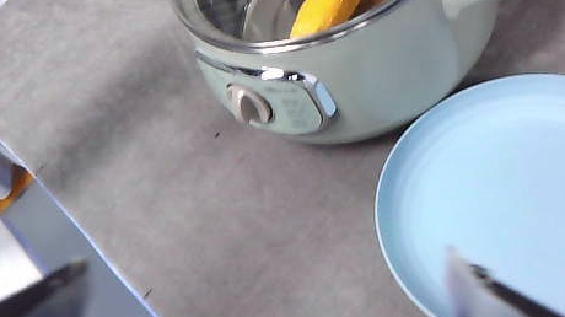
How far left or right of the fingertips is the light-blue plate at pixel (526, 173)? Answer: 17.9 cm right, approximately.
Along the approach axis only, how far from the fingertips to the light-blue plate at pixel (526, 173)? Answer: 24.8 cm from the fingertips.
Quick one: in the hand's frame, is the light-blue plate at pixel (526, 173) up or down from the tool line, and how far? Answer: Move 7.4 cm down.
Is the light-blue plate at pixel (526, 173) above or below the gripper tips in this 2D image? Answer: The light-blue plate at pixel (526, 173) appears above the gripper tips in the 2D image.
